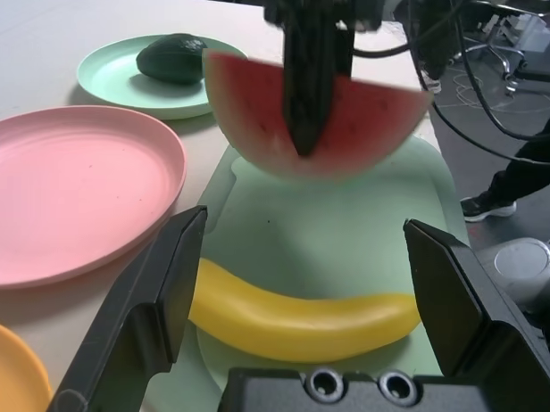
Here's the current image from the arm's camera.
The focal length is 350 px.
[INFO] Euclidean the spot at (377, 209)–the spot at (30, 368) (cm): 24
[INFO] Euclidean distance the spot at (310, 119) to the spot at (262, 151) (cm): 4
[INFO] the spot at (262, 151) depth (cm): 22
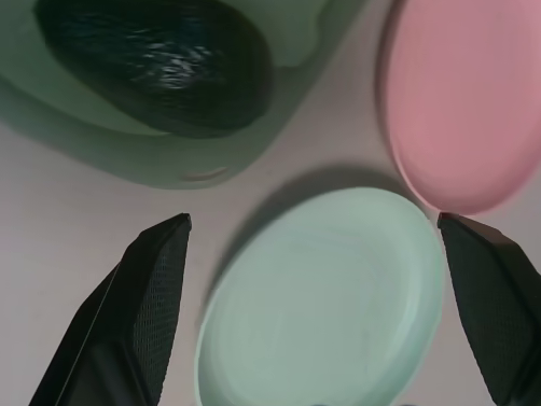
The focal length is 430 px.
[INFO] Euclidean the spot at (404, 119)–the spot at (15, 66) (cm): 20
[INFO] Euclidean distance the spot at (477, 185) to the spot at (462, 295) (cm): 21
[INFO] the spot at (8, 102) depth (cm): 18
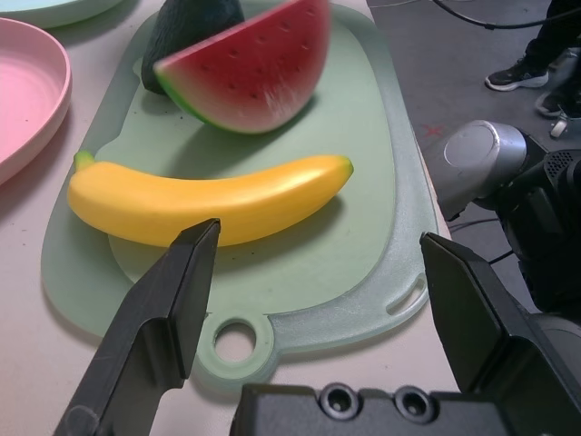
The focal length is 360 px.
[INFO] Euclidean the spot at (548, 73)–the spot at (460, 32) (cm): 45
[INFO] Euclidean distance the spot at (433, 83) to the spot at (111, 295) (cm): 162
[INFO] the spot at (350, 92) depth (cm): 26
